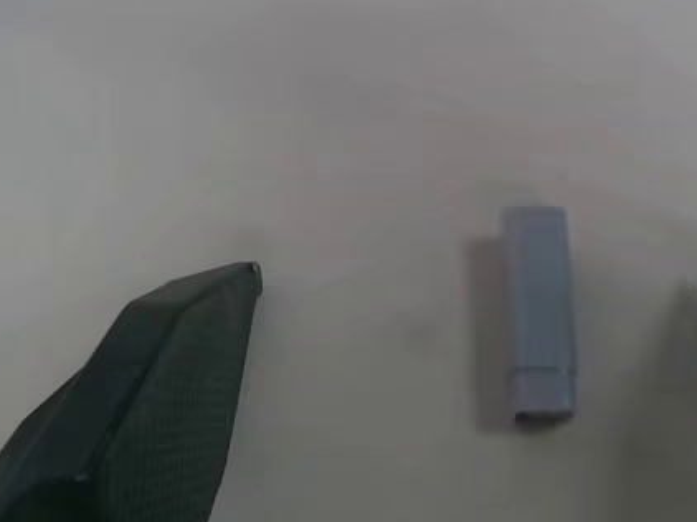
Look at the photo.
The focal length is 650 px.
how long is the cap actually, not in the image
Answer in centimetres. A rough figure will do. Tell me briefly.
Best guess, 3 cm.
